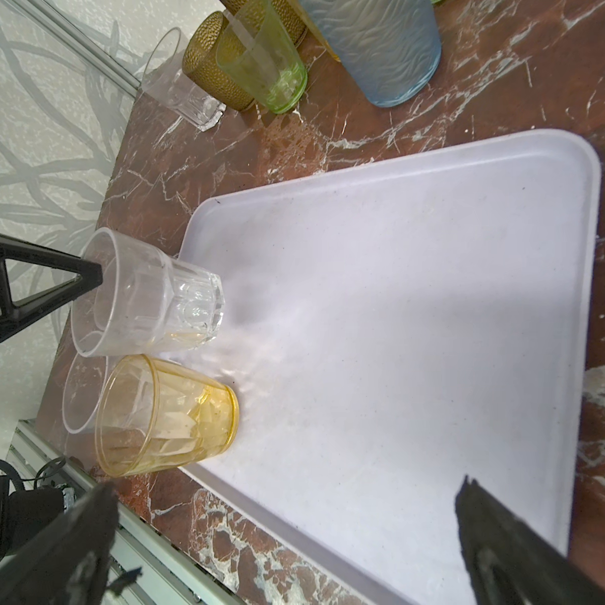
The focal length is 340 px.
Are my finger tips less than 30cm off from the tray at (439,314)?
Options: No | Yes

Yes

